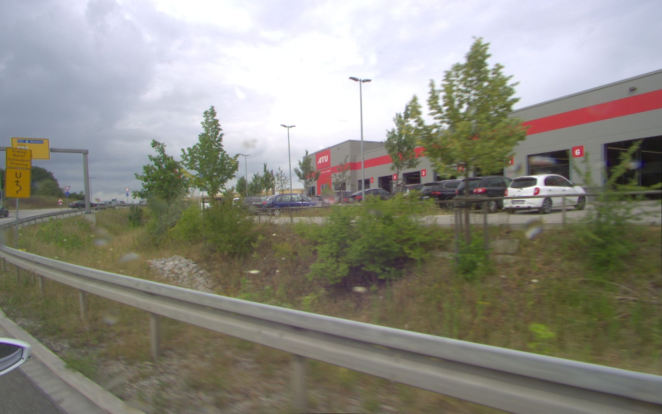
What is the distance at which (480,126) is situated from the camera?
22.6 ft

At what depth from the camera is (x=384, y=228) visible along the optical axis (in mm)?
9482

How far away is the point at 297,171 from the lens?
28951mm

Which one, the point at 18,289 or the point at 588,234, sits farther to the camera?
the point at 588,234

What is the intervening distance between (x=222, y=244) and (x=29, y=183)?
6231mm

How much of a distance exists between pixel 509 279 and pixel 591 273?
5.18ft

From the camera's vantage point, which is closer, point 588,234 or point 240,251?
point 588,234

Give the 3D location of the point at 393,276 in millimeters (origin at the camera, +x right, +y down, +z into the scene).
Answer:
(1714, 1653, 9271)

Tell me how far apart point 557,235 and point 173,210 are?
57.2 ft

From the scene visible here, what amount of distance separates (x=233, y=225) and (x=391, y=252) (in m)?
6.17

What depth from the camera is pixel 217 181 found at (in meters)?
13.1

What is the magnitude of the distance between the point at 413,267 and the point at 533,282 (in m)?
2.79

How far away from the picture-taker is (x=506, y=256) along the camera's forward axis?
28.1 feet

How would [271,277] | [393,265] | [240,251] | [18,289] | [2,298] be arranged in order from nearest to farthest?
1. [2,298]
2. [18,289]
3. [393,265]
4. [271,277]
5. [240,251]

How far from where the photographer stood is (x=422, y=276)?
8547 millimetres

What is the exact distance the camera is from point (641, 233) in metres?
7.60

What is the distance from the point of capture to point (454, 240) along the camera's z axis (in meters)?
9.34

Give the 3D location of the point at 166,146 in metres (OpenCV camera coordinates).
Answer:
(-10.40, -4.05, 21.36)

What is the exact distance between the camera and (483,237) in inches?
357

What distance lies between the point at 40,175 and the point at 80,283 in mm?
9562

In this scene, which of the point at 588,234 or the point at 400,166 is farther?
the point at 400,166

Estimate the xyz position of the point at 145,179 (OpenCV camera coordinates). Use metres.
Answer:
(-11.18, -1.97, 20.35)

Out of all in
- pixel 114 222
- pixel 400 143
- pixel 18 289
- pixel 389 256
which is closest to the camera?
pixel 18 289
